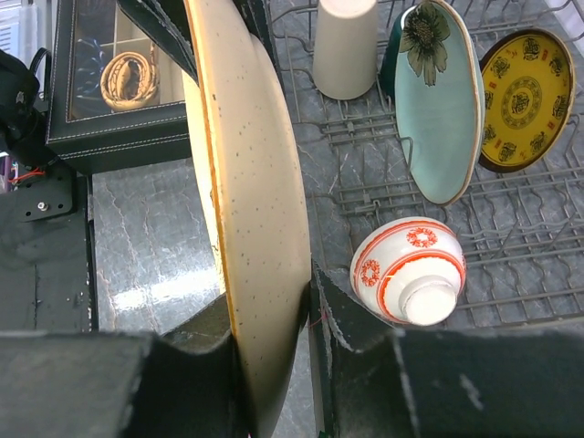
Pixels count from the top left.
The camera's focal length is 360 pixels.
Query: How big is the depth gap between point (453, 23) and point (213, 39)?
a. 112 mm b. 60 mm c. 208 mm
Result: c. 208 mm
Query: How big is the depth gap between point (133, 277) and point (270, 321)?
a. 326 mm b. 153 mm c. 696 mm d. 1483 mm
Result: a. 326 mm
Query: How big is the depth gap between the tray @ (138, 137) and point (448, 81)?
a. 151 mm b. 75 mm
Result: b. 75 mm
